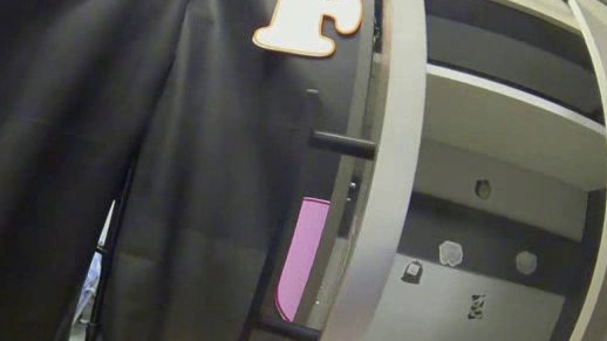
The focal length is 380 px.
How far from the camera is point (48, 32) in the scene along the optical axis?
1.355ft

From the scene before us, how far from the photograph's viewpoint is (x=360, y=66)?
0.385 metres

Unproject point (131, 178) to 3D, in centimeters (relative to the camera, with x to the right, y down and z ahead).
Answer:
(-32.9, 1.3, 66.9)

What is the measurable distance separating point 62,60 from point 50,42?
3.7cm

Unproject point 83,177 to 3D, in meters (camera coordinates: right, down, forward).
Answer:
(-0.347, 0.005, 0.524)

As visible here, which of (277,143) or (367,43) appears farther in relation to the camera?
(277,143)

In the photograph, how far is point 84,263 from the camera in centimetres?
55.2

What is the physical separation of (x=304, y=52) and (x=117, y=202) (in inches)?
20.52

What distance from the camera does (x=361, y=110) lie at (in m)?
0.365

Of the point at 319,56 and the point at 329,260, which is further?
the point at 319,56

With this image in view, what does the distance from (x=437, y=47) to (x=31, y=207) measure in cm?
73.3

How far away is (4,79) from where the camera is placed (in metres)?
0.351

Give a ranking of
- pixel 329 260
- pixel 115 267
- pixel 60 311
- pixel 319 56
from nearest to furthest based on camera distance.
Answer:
pixel 329 260 → pixel 60 311 → pixel 115 267 → pixel 319 56

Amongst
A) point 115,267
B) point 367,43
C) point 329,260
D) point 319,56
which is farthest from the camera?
point 319,56

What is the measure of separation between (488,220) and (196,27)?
75.0 centimetres

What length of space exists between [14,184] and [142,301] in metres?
0.385

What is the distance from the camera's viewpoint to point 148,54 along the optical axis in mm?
668

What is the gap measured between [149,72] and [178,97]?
0.287 feet

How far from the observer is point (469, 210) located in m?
0.617

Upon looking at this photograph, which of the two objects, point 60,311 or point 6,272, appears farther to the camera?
point 60,311

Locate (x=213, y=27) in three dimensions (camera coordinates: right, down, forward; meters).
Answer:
(-0.180, -0.387, 0.812)

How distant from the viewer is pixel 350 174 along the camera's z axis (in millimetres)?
360

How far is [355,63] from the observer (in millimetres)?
755
